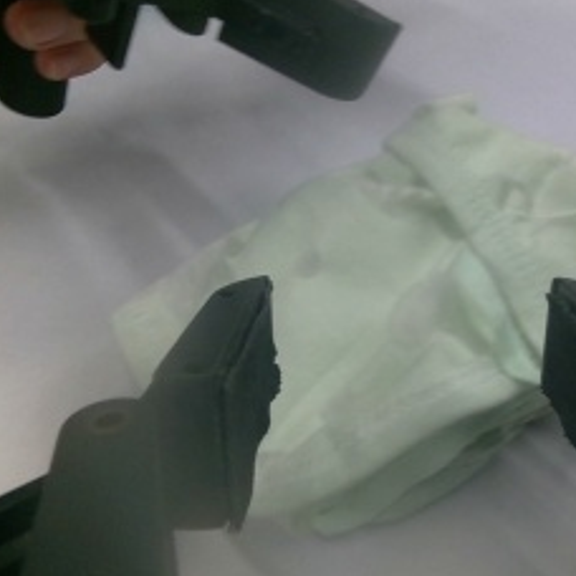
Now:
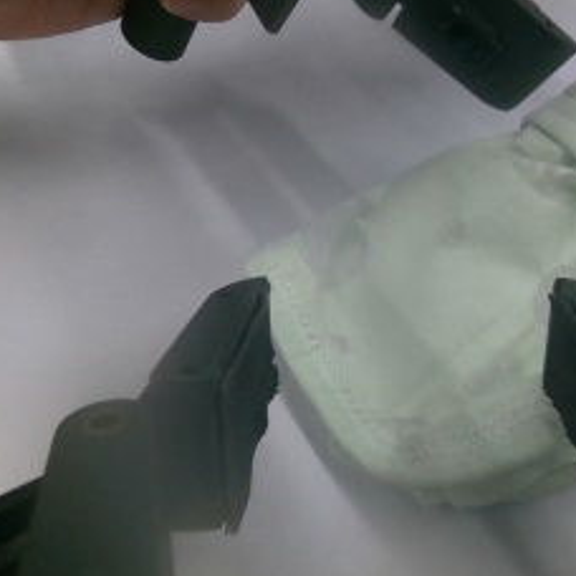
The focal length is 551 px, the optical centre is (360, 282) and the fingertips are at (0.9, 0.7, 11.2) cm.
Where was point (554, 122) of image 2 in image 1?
[404, 144]
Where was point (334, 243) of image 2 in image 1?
[200, 285]
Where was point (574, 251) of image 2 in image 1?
[428, 267]
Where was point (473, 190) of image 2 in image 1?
[327, 219]
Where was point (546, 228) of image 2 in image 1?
[397, 248]
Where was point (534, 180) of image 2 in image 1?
[381, 203]
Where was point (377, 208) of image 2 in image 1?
[246, 244]
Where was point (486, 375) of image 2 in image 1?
[342, 399]
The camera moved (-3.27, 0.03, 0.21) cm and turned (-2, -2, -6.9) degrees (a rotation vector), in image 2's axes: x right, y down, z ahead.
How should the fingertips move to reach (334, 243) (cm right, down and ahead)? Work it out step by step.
In image 1: (200, 285)
Lens distortion: small
Without the rotation = (200, 285) rotated by (2, 2, 6.9) degrees = (222, 248)
Shift in x = 222 - 334 = -112 px
Pixels from centre = 222 - 360 = -138 px
Depth = (focal length × move right - pixels from centre × move ahead) / shift = (551 × (-3.27) - (-138) × 0.21) / (-112) = (-1801.77 - (-28.98)) / (-112) = -1772.79 / (-112) = 15.8 cm
Right of the camera = (x - centre x) × depth / focal length = (334 - 360) × 15.8 / 551 = -0.7 cm
Down from the camera = (y - centre y) × depth / focal length = (243 - 282) × 15.8 / 551 = -1.1 cm
Offset = (right, down, depth) - fingertips = (-0.7, -1.1, 15.8) - (0.9, 0.7, 11.2) = (-1.6, -1.8, 4.6) cm
Between the fingers? no
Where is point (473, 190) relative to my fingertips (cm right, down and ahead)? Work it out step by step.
In image 1: (327, 219)
Lens distortion: small
Without the rotation = (327, 219) rotated by (2, 2, 6.9) degrees = (355, 197)
Shift in x = 355 - 473 = -118 px
Pixels from centre = 355 - 360 = -5 px
Depth = (focal length × move right - pixels from centre × move ahead) / shift = (551 × (-3.27) - (-5) × 0.21) / (-118) = (-1801.77 - (-1.05)) / (-118) = -1800.72 / (-118) = 15.3 cm
Right of the camera = (x - centre x) × depth / focal length = (473 - 360) × 15.3 / 551 = 3.1 cm
Down from the camera = (y - centre y) × depth / focal length = (190 - 282) × 15.3 / 551 = -2.6 cm
Offset = (right, down, depth) - fingertips = (3.1, -2.6, 15.3) - (0.9, 0.7, 11.2) = (2.2, -3.3, 4.1) cm
Between the fingers? no
